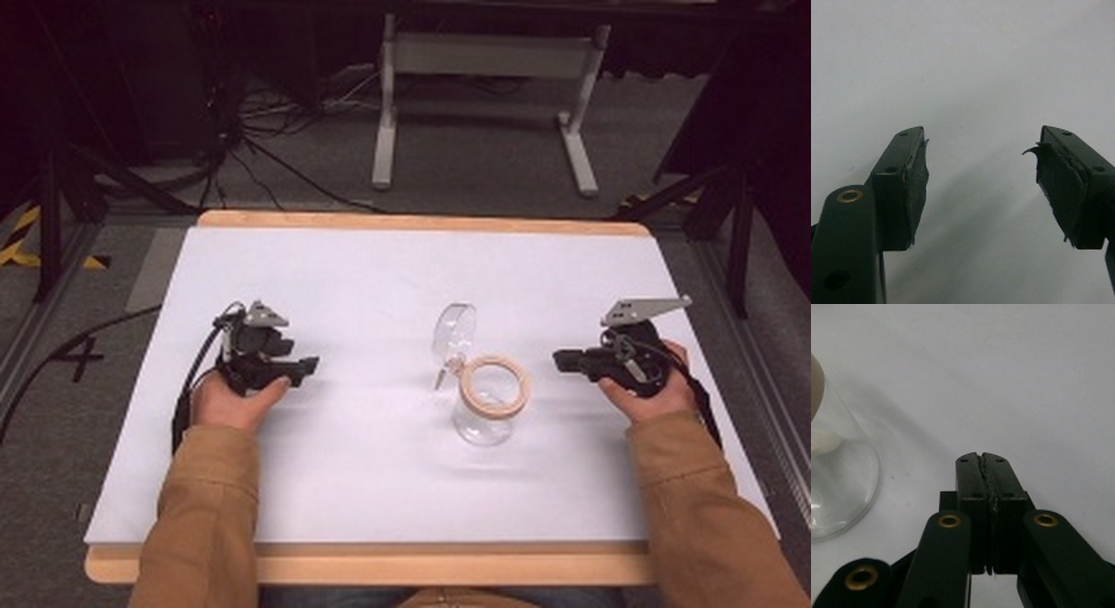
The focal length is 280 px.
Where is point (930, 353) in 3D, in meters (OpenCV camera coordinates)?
(-0.027, -0.086, 0.232)

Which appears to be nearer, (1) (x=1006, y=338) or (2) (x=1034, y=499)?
(2) (x=1034, y=499)

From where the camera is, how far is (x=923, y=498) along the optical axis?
0.169 metres

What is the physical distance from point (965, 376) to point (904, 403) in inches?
2.04

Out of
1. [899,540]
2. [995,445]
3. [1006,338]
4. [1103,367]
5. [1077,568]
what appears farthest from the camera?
[1006,338]

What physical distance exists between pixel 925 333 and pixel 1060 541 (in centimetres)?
23.1

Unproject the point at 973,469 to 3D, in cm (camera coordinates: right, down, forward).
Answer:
(0.4, 0.4, 9.4)

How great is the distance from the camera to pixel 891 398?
21.1 cm

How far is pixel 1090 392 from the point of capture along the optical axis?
19.9 cm

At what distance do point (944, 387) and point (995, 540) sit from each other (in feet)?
0.520

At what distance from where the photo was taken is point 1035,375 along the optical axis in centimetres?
21.1

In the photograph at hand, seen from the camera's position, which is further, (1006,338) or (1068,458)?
(1006,338)

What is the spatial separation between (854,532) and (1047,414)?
0.147 metres

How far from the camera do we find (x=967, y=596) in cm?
5.2

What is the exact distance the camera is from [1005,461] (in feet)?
0.322

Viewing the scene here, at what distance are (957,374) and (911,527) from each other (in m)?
0.124

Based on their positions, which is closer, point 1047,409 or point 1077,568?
point 1077,568

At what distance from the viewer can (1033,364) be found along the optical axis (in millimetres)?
217

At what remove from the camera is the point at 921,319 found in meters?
0.256

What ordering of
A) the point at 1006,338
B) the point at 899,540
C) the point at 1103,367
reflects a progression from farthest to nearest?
the point at 1006,338, the point at 1103,367, the point at 899,540

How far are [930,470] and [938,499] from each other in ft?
0.068

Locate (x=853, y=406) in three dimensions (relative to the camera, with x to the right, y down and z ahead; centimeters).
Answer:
(-8.5, -3.9, 21.1)

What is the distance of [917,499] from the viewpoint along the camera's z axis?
6.66 inches
